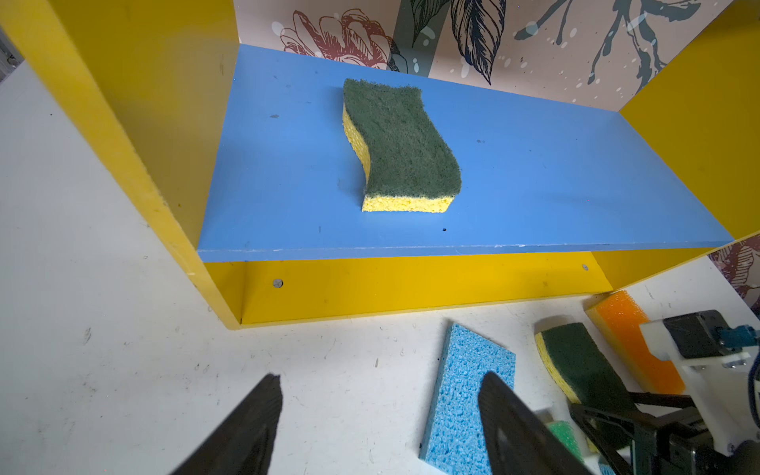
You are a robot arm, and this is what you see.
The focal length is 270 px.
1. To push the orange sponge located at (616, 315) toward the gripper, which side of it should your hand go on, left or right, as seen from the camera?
right
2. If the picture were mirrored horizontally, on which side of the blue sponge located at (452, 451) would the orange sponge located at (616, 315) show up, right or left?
left
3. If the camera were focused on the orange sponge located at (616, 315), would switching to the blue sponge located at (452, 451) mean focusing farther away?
no
